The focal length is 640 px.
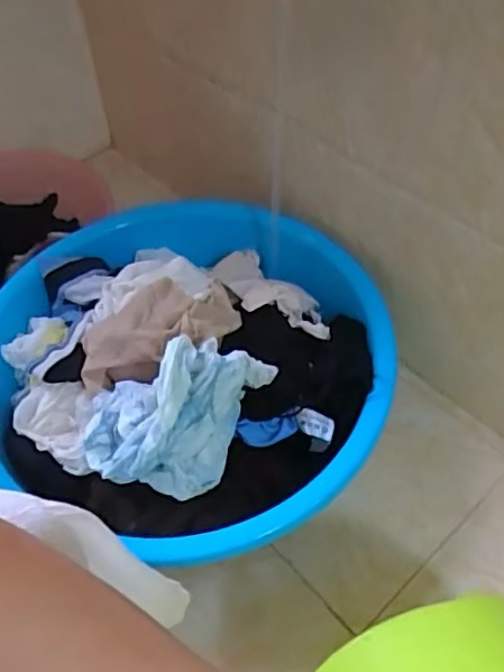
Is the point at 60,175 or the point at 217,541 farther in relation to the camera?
the point at 60,175

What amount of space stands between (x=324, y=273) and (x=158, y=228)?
25.6 centimetres

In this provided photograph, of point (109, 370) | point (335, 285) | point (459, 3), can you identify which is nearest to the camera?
point (459, 3)

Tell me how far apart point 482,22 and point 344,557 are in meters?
0.594

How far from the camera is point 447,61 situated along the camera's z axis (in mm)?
602

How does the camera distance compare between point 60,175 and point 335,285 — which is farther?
point 60,175

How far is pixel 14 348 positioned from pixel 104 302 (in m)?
0.128

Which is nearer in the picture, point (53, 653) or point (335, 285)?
point (53, 653)

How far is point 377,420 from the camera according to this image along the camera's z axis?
0.682 m

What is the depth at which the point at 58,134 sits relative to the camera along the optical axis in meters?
1.173

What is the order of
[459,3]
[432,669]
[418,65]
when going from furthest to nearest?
[418,65]
[459,3]
[432,669]

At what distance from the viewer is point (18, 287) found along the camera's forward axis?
0.828 m

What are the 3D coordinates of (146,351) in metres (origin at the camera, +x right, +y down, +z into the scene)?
(-0.114, 0.016, 0.695)

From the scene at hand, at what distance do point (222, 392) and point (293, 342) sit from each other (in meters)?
0.144

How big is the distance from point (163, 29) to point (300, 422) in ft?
2.598

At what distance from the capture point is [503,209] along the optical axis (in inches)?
25.43

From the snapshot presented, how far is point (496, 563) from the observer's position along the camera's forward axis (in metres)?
0.761

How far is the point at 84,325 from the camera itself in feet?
2.449

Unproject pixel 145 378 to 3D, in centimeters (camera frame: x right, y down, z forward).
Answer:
(-11.7, 4.6, 71.1)

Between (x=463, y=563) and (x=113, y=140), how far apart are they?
1.009 metres

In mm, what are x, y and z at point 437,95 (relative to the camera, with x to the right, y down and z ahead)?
(188, -245, 638)

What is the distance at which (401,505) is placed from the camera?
31.83 inches

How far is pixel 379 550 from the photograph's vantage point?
0.782m
